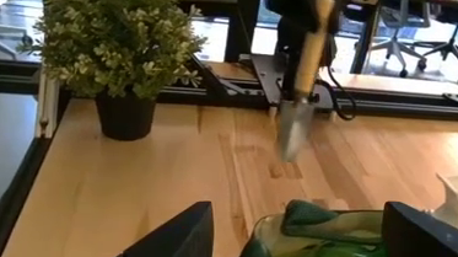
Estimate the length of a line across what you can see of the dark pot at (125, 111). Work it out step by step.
Actual span ~ 6.6 cm
Edges: (98, 114), (152, 114)
Span in the image = 152 - 98 = 54 px
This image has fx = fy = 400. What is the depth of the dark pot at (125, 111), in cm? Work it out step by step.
Depth = focal length * actual span / span in the image = 400 * 6.6 / 54 = 48.9 cm
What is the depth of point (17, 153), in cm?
46.6
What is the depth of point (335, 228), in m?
0.229
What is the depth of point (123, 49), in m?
0.414
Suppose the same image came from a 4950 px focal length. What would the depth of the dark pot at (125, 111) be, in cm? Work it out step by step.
Depth = focal length * actual span / span in the image = 4950 * 6.6 / 54 = 605.0 cm
